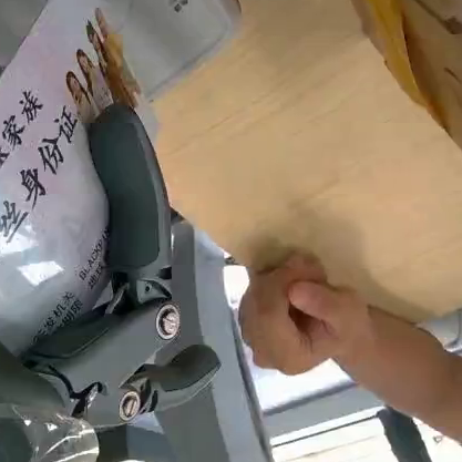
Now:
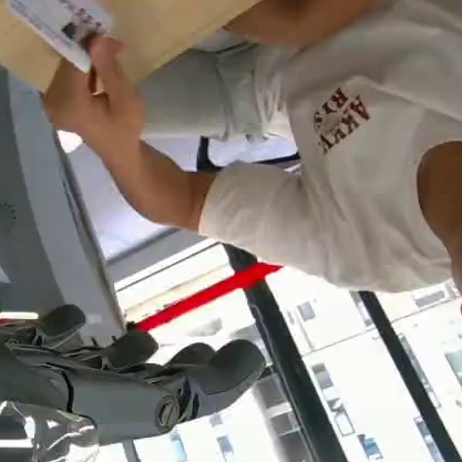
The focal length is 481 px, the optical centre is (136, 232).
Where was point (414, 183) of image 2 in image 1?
out of view
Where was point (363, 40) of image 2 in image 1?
out of view
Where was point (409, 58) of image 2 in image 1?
out of view
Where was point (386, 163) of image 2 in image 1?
out of view
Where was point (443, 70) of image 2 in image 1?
out of view
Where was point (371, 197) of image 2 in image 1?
out of view
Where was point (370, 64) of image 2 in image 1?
out of view
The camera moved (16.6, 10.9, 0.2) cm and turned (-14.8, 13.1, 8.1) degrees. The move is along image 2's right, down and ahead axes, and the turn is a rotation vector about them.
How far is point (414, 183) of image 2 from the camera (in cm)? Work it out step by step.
In image 1: out of view, so can't triangulate
Depth by eye: about 59.5 cm
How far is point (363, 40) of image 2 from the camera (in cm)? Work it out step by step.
In image 1: out of view, so can't triangulate
Depth by eye: about 58.6 cm
